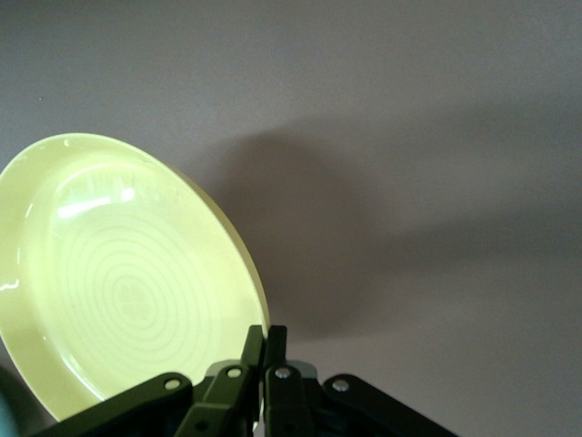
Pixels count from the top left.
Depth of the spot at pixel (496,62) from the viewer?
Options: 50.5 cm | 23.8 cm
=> 23.8 cm
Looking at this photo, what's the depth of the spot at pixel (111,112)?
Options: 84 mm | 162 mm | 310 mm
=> 310 mm
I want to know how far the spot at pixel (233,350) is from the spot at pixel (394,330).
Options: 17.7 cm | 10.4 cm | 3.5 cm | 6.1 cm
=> 17.7 cm
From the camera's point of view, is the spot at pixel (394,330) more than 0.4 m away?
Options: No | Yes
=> No
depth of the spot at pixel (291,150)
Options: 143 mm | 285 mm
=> 285 mm
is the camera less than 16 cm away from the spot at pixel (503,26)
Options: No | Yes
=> No
